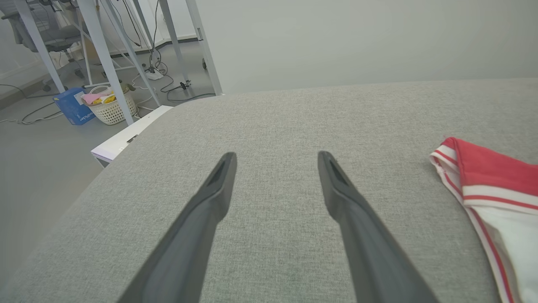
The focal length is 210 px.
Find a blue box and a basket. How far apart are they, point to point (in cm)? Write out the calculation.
Blue box: at (77, 112), depth ≈ 130.3 cm
Basket: at (107, 112), depth ≈ 120.7 cm
Difference in the image plane ≈ 29.2 cm
Depth difference = 130.3 − 120.7 = 9.6 cm
Straight-line distance = √(difference in the image plane² + depth difference²) = √(29.2² + 9.6²) = 30.7 cm
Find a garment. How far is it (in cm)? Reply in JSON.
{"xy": [490, 180], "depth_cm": 15.8}
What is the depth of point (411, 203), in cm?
18.1
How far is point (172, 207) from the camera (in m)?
0.221
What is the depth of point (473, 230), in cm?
15.6
